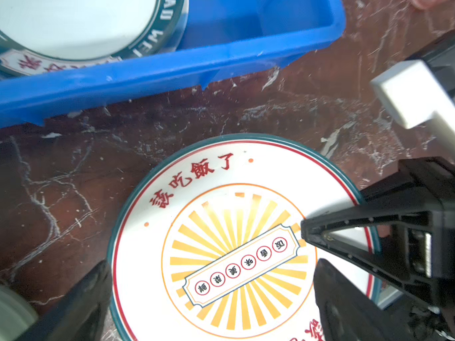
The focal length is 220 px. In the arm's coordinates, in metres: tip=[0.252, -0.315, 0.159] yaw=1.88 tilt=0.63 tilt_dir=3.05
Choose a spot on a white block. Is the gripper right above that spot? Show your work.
White block: at (446, 122)
Going straight down, the gripper lands at: (182, 227)
Error right in the picture ≈ 0.122 m
Error up in the picture ≈ 0.062 m
Picture right, in the arm's axes = (cos(yaw), sin(yaw)) = (cos(1.88), sin(1.88)) = (-0.304, 0.953)
Picture up, in the arm's axes = (-sin(yaw), cos(yaw)) = (-0.953, -0.304)
Move = error right × picture right + error up × picture up = 0.122 × (-0.304, 0.953) + 0.062 × (-0.953, -0.304) = (-0.096, 0.097) m
Goal = tip + move = (0.252, -0.315) + (-0.096, 0.097) = (0.156, -0.218) m
Length of the move = √((-0.096)² + 0.097²) = 0.136 m
Lined up (within 0.02 m)? 0.136 ≥ 0.02, so no
